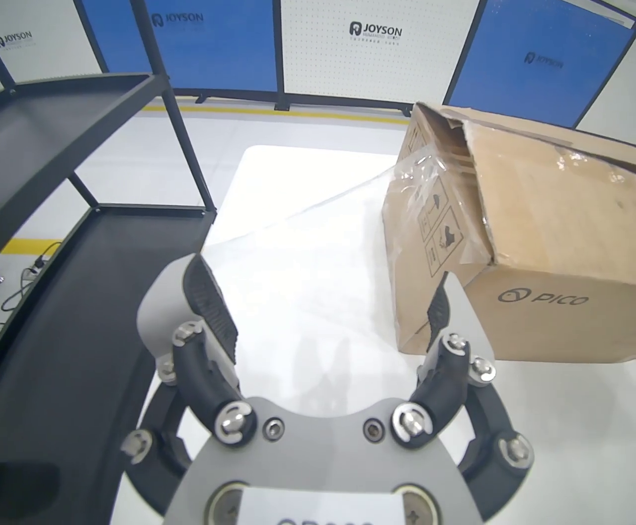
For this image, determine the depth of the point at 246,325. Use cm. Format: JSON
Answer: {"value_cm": 26.7}
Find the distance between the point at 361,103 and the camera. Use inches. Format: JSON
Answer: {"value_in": 84.6}
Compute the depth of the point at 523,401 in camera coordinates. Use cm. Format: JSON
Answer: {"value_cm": 23.1}
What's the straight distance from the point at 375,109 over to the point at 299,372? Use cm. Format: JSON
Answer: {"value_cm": 265.0}
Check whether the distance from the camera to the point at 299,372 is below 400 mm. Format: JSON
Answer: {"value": true}
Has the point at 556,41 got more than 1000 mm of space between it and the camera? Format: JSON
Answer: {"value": true}
